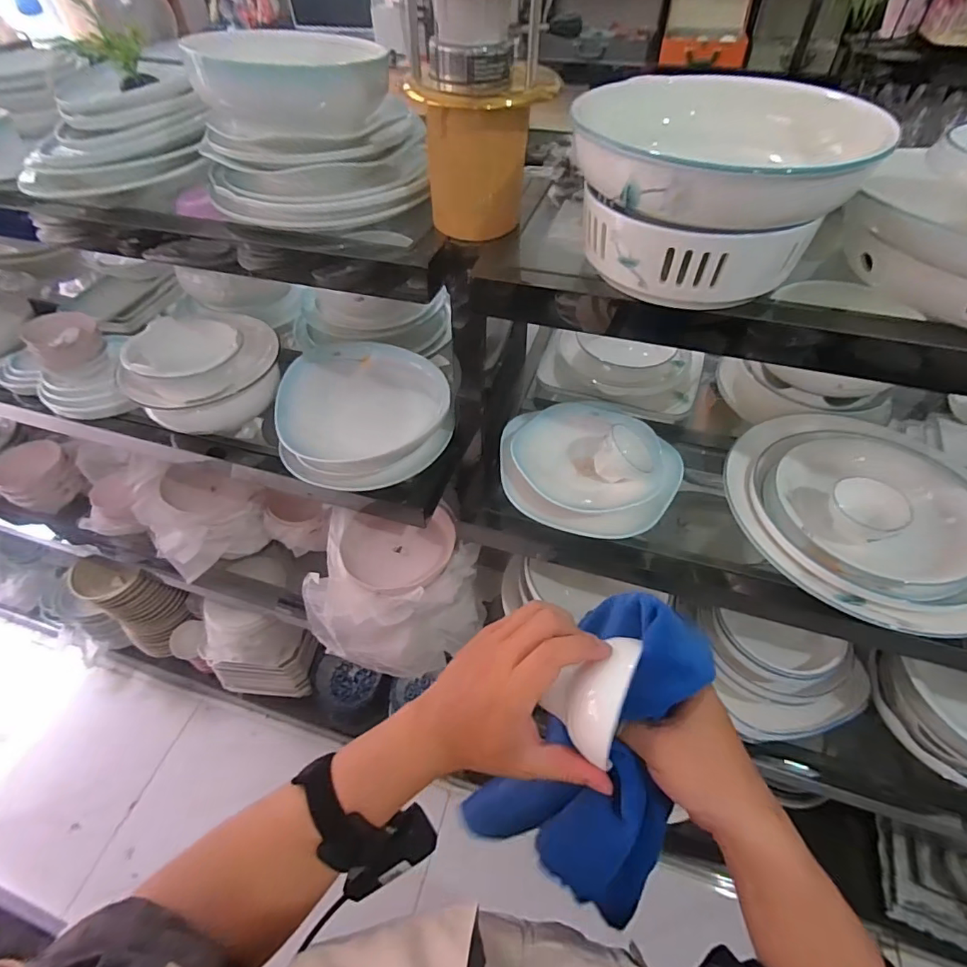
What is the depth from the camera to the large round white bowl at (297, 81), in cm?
65.4
